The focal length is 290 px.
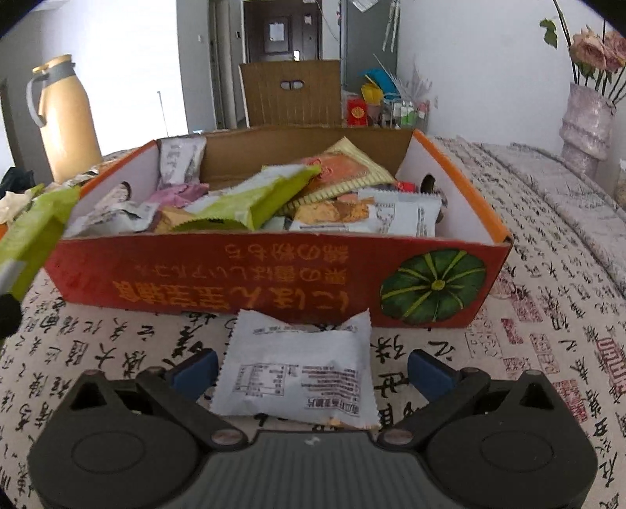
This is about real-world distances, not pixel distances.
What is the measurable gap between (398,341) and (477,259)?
68mm

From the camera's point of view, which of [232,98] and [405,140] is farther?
[232,98]

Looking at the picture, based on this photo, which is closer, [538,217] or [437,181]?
[437,181]

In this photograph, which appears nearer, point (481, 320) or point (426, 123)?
point (481, 320)

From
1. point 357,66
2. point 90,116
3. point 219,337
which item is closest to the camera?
point 219,337

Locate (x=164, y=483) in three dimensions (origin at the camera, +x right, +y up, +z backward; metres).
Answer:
(-0.027, -0.036, -0.038)

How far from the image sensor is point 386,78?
1995mm

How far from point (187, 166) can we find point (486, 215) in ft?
1.046

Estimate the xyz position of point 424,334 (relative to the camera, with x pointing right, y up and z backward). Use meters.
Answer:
(0.069, -0.032, -0.170)

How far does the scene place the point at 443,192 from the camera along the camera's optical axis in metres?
0.210

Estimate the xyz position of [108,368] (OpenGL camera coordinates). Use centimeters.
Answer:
(-13.2, -5.5, -14.8)

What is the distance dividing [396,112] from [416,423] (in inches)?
80.27

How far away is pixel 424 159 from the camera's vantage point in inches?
9.95

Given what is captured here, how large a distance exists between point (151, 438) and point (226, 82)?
4111 mm

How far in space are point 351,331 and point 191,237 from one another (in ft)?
0.298

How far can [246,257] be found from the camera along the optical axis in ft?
0.454

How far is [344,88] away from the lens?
7.891ft

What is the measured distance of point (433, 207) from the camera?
19.4 cm

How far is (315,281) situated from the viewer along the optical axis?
148mm

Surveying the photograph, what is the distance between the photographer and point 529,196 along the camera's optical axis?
0.344 metres

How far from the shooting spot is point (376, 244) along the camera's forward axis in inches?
5.05

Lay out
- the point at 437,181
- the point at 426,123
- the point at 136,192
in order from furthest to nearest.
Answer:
the point at 426,123, the point at 136,192, the point at 437,181

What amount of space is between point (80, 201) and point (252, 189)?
172 millimetres
